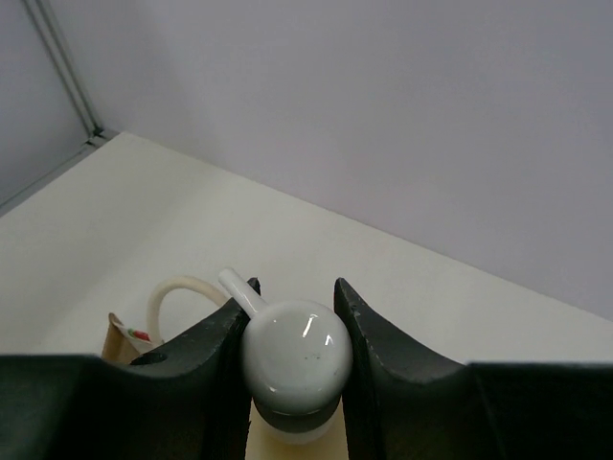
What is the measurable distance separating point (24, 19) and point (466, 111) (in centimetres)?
74.8

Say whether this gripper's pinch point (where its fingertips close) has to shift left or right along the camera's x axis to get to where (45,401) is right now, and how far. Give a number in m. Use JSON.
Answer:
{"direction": "left", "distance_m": 0.018}

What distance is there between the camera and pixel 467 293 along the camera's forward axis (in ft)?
1.885

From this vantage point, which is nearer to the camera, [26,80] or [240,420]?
[240,420]

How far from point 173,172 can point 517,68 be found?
58.8 cm

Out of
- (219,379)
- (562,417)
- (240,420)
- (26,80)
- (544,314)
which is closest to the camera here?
(562,417)

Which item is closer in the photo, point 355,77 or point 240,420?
point 240,420

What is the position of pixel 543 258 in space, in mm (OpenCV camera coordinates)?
(336, 35, 526)

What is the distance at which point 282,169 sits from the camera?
2.152 feet

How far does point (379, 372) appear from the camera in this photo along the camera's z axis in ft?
0.236

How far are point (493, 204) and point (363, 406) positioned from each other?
0.487 meters

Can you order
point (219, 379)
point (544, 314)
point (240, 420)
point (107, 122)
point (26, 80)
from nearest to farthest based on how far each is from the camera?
point (219, 379)
point (240, 420)
point (544, 314)
point (26, 80)
point (107, 122)

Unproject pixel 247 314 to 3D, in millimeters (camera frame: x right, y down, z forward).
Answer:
(-17, 23, 108)

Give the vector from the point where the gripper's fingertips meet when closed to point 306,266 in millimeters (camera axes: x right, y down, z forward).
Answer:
(3, 33, 446)

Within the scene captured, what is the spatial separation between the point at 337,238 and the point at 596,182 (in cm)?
35.5

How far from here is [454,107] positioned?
0.440 meters

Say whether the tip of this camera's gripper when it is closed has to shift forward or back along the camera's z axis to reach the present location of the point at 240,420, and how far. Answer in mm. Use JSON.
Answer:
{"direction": "back", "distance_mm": 50}

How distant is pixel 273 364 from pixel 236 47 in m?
0.532

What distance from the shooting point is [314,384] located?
92mm

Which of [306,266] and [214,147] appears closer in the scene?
[306,266]

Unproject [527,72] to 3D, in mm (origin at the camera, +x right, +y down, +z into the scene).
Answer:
(226, -164, 380)

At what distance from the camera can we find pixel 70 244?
607 millimetres

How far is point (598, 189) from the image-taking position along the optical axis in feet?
1.398

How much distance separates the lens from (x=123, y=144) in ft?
2.551

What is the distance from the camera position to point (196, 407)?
0.057 m

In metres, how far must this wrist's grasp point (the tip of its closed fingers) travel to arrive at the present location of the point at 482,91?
0.374

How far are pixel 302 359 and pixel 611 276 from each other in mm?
576
